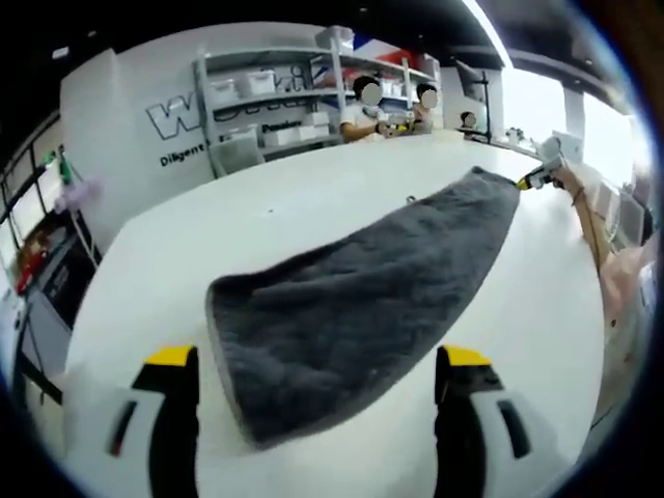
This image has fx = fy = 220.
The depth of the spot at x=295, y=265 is 23.2 centimeters.
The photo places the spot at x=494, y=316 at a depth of 15.5 centimeters.
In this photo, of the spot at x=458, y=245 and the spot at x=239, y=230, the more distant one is the spot at x=239, y=230.
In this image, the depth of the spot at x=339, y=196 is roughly 43.0 centimeters.
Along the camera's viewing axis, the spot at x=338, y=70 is 185.5 centimeters out.
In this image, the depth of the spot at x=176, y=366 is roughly 7.1 centimeters.
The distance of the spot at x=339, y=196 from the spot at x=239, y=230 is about 20.7 centimeters.
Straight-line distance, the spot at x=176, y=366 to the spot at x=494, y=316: 24.5 centimeters.
